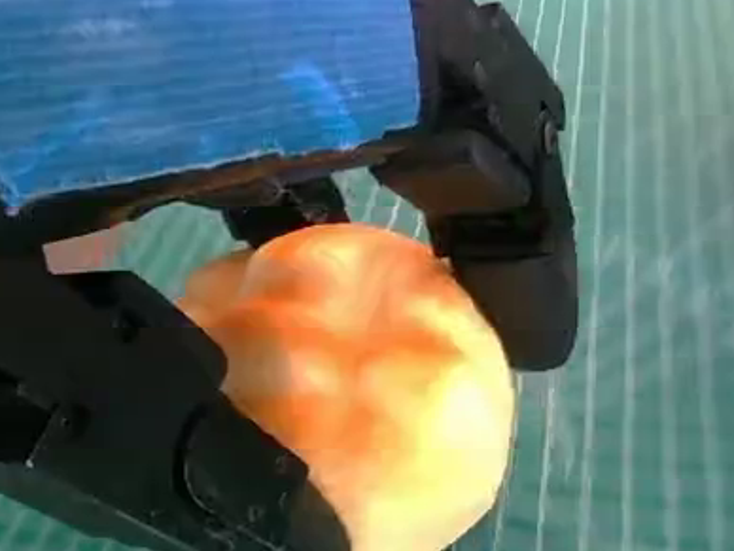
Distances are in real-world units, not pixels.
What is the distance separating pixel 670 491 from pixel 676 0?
234 millimetres

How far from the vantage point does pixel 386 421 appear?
117 millimetres

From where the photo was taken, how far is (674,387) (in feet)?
0.62

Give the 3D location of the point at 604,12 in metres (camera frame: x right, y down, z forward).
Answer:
(0.105, -0.116, 0.320)

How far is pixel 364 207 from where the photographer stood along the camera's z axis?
264mm

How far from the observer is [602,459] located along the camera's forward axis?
0.592ft

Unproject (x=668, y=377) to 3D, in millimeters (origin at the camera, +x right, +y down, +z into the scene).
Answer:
(80, 27, 192)

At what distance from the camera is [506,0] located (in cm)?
34.3

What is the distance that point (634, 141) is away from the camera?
259mm

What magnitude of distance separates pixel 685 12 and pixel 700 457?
21.4 centimetres

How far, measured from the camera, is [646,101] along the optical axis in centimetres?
27.3

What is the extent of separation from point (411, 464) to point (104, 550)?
0.11 meters

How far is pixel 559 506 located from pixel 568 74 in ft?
0.60

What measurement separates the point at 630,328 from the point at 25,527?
17.3cm

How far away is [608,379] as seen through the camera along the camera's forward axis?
0.20 metres

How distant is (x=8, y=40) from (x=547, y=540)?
155mm

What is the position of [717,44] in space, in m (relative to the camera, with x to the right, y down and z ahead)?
(0.141, -0.093, 0.289)

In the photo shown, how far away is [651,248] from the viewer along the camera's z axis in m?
0.22
